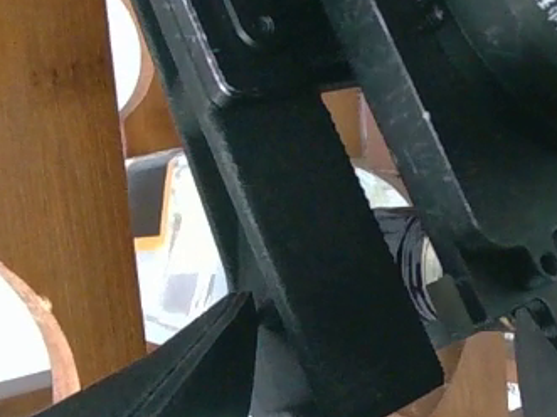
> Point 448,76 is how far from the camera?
~10.3 cm
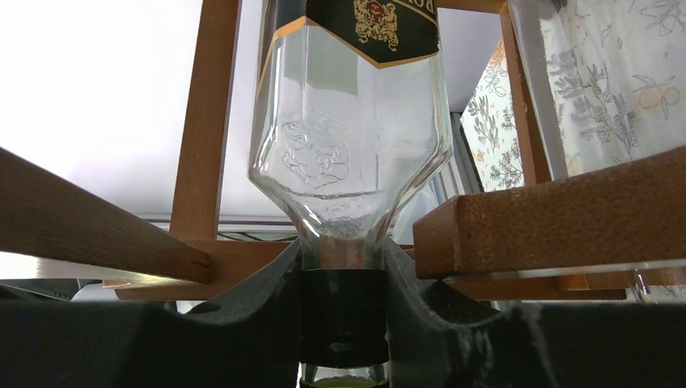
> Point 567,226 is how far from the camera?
~6.7 cm
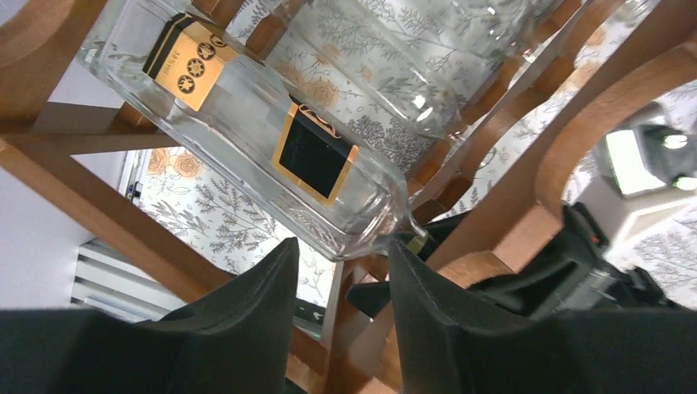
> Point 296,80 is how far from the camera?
~37.7 cm
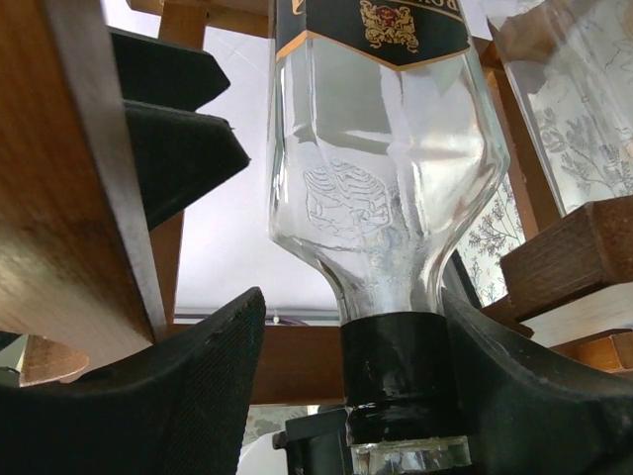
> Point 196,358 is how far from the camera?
~8.6 cm
